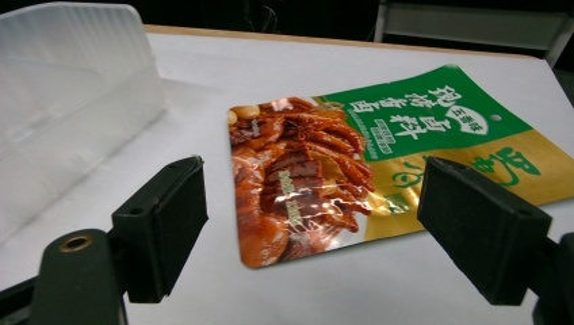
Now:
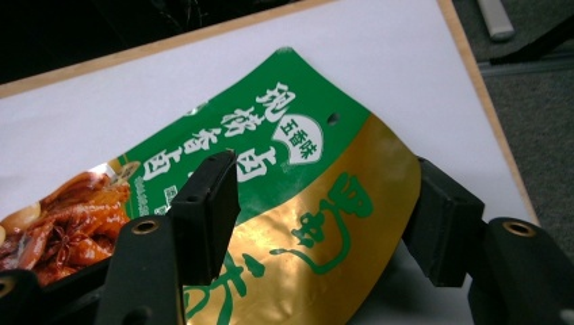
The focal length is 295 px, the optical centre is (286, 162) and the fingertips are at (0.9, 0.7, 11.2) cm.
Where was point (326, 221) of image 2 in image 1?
[496, 165]
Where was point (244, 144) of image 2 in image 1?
[425, 112]
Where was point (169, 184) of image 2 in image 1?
[377, 118]
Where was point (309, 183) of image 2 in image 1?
[479, 144]
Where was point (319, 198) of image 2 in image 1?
[489, 153]
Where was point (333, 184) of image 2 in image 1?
[500, 150]
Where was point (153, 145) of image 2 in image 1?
[350, 96]
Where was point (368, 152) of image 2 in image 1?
[531, 144]
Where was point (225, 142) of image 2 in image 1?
[412, 108]
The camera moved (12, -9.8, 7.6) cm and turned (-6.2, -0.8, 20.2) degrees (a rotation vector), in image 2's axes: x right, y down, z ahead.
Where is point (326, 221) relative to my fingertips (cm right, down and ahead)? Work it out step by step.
In image 1: (496, 165)
Lens distortion: small
With the camera's turn undone = (496, 165) rotated by (6.2, 0.8, -20.2) degrees = (488, 58)
Disparity in y = 58 - 221 = -163 px
Pixels from centre = 58 - 162 = -104 px
Depth = (focal length · move down - pixels from centre · move ahead) / disparity = (295 · (-9.8) - (-104) · 7.6) / (-163) = (-2891 - (-790.4)) / (-163) = -2100.6 / (-163) = 12.9 cm
Right of the camera = (x - centre x) · depth / focal length = (326 - 286) · 12.9 / 295 = 1.7 cm
Down from the camera = (y - centre y) · depth / focal length = (221 - 162) · 12.9 / 295 = 2.6 cm
From the fingertips = (right, down, depth) - fingertips = (1.7, 2.6, 12.9) - (0.9, 0.7, 11.2) = (0.8, 1.9, 1.7) cm
Would the fingertips close on that exact spot? no
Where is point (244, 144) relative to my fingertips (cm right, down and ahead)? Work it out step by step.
In image 1: (425, 112)
Lens distortion: small
With the camera's turn undone = (425, 112) rotated by (6.2, 0.8, -20.2) degrees = (402, 31)
Disparity in x = 402 - 244 = 158 px
Pixels from centre = 402 - 286 = 116 px
Depth = (focal length · move right - pixels from centre · move ahead) / disparity = (295 · 12 - 116 · 7.6) / 158 = (3540 - 881.6) / 158 = 2658.4 / 158 = 16.8 cm
Right of the camera = (x - centre x) · depth / focal length = (244 - 286) · 16.8 / 295 = -2.4 cm
Down from the camera = (y - centre y) · depth / focal length = (144 - 162) · 16.8 / 295 = -1.0 cm
From the fingertips = (right, down, depth) - fingertips = (-2.4, -1.0, 16.8) - (0.9, 0.7, 11.2) = (-3.3, -1.7, 5.6) cm
Would the fingertips close on that exact spot? no
